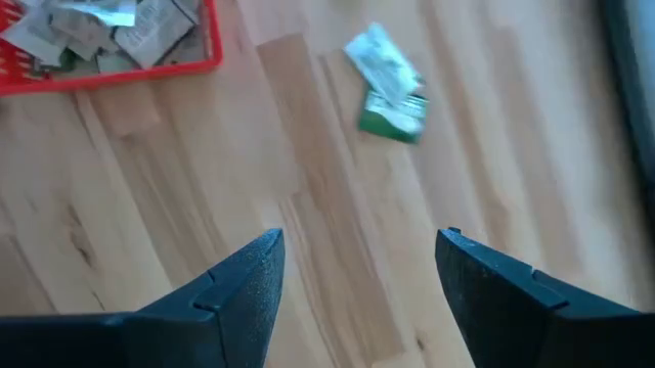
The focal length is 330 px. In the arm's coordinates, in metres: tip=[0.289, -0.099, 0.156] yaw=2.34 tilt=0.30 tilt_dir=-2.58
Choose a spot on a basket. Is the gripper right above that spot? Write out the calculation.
Basket: pixel (18, 56)
Spot straight below the gripper: (332, 194)
Offset right in the image ≈ -0.213 m
Offset up in the image ≈ 0.096 m
Image right, in the arm's axes = (cos(yaw), sin(yaw)) = (cos(2.34), sin(2.34)) = (-0.696, 0.718)
Image up, in the arm's axes = (-sin(yaw), cos(yaw)) = (-0.718, -0.696)
Move = offset right × image right + offset up × image up = -0.213 × (-0.696, 0.718) + 0.096 × (-0.718, -0.696) = (0.079, -0.220) m
Goal = tip + move = (0.289, -0.099) + (0.079, -0.220) = (0.368, -0.319) m
Length of the move = √(0.079² + (-0.220)²) = 0.234 m
Lined up (within 0.02 m)? 0.234 ≥ 0.02, so no
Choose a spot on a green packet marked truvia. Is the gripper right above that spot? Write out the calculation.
Green packet marked truvia: pixel (396, 123)
Spot straight below the gripper: (332, 194)
Offset right in the image ≈ 0.053 m
Offset up in the image ≈ 0.059 m
Image right, in the arm's axes = (cos(yaw), sin(yaw)) = (cos(2.34), sin(2.34)) = (-0.696, 0.718)
Image up, in the arm's axes = (-sin(yaw), cos(yaw)) = (-0.718, -0.696)
Move = offset right × image right + offset up × image up = 0.053 × (-0.696, 0.718) + 0.059 × (-0.718, -0.696) = (-0.079, -0.003) m
Goal = tip + move = (0.289, -0.099) + (-0.079, -0.003) = (0.210, -0.102) m
Length of the move = √((-0.079)² + (-0.003)²) = 0.079 m
Lined up (within 0.02 m)? 0.079 ≥ 0.02, so no
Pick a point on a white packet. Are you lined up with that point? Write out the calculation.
White packet: pixel (387, 71)
Spot straight below the gripper: (332, 194)
Offset right in the image ≈ 0.044 m
Offset up in the image ≈ 0.100 m
Image right, in the arm's axes = (cos(yaw), sin(yaw)) = (cos(2.34), sin(2.34)) = (-0.696, 0.718)
Image up, in the arm's axes = (-sin(yaw), cos(yaw)) = (-0.718, -0.696)
Move = offset right × image right + offset up × image up = 0.044 × (-0.696, 0.718) + 0.100 × (-0.718, -0.696) = (-0.102, -0.038) m
Goal = tip + move = (0.289, -0.099) + (-0.102, -0.038) = (0.187, -0.137) m
Length of the move = √((-0.102)² + (-0.038)²) = 0.109 m
Lined up (within 0.02 m)? 0.109 ≥ 0.02, so no
